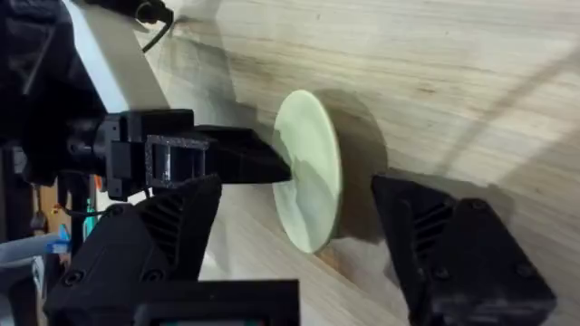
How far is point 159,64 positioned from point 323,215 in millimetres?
333

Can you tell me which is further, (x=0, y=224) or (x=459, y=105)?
(x=0, y=224)

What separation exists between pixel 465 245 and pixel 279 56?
0.20 metres

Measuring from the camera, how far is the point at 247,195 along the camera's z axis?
325 mm

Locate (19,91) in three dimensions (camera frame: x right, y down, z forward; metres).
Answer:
(-0.210, -0.051, 0.253)

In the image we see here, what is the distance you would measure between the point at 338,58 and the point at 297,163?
0.08 metres

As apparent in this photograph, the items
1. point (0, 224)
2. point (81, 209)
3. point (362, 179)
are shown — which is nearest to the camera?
point (362, 179)

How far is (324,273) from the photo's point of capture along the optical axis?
264mm

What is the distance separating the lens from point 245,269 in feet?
1.11

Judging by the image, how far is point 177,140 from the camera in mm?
230

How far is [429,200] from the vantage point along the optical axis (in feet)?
0.58

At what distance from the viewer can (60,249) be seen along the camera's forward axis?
1124mm

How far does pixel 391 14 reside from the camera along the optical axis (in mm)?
207

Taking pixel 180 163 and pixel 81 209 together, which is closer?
pixel 180 163

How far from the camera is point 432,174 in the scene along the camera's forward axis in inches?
7.80

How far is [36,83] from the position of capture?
0.26 meters

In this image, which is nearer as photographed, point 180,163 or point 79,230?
point 180,163

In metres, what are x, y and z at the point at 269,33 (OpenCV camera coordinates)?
(-0.021, -0.107, 0.285)

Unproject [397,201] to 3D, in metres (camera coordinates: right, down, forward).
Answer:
(0.056, 0.023, 0.180)

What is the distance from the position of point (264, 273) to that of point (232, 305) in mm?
226

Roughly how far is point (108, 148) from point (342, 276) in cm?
19.6

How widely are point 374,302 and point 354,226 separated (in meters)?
0.05

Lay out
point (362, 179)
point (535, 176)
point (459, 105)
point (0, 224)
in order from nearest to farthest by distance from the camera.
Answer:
point (535, 176) < point (459, 105) < point (362, 179) < point (0, 224)
